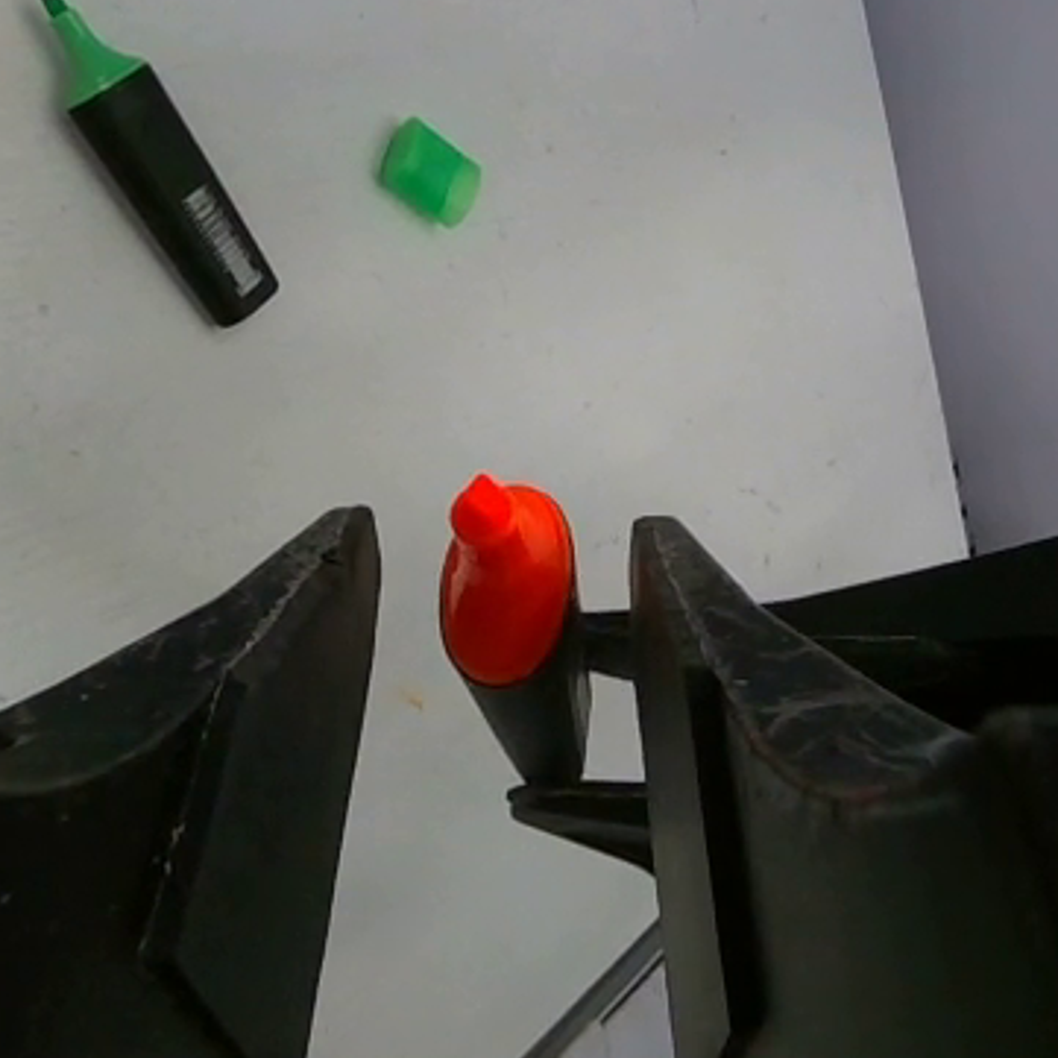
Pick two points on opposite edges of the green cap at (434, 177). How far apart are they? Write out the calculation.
Physical span ~ 3.4 cm
Endpoints: (390, 144), (470, 204)
Apparent span = sqrt((470 - 390)**2 + (204 - 144)**2) = 100 px
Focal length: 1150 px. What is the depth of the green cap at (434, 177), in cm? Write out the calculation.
Depth = focal length * physical span / apparent span = 1150 * 3.4 / 100 = 39.1 cm
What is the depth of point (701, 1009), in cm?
7.4
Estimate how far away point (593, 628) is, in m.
0.201
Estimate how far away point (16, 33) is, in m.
0.300
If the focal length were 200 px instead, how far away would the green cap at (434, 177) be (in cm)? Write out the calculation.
Depth = focal length * physical span / apparent span = 200 * 3.4 / 100 = 6.8 cm
